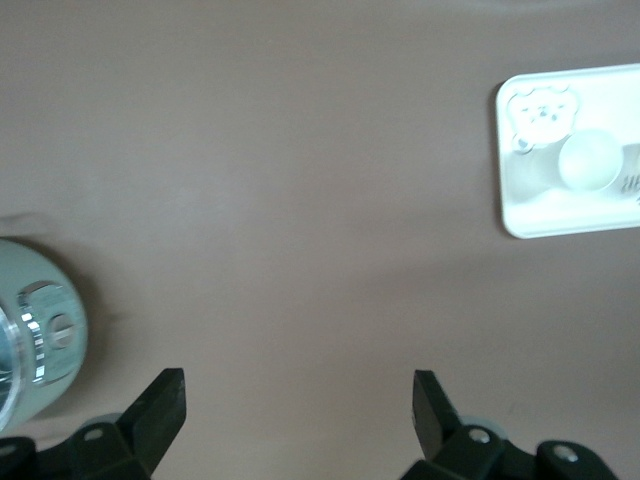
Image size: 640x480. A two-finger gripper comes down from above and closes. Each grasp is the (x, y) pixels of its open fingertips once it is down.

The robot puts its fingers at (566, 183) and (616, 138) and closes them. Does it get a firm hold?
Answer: No

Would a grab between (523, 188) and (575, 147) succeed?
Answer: No

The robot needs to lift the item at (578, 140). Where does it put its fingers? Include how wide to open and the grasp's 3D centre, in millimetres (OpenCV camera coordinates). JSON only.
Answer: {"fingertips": [[570, 127], [579, 198]], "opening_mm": 90, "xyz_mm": [322, -104, 491]}

